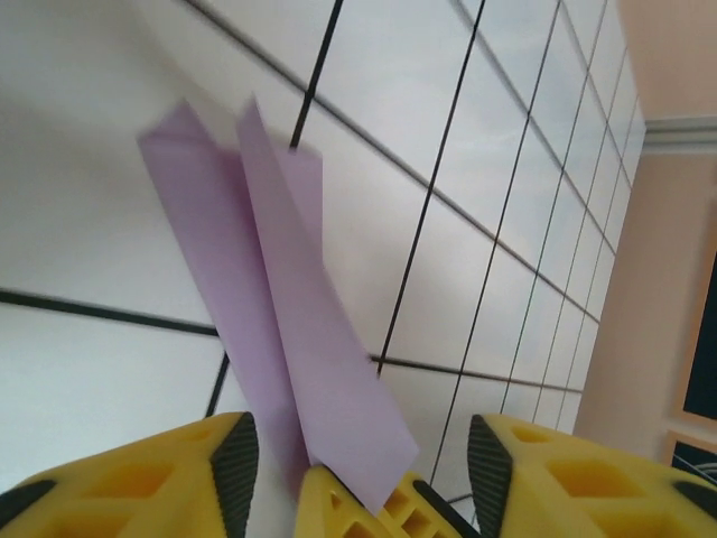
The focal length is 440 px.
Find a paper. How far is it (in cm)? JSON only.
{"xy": [244, 213], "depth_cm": 16.4}
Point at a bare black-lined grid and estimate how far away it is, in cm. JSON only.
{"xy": [210, 16], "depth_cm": 14.2}
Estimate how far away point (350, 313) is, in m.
0.218
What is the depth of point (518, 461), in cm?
6.9
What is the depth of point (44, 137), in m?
0.115
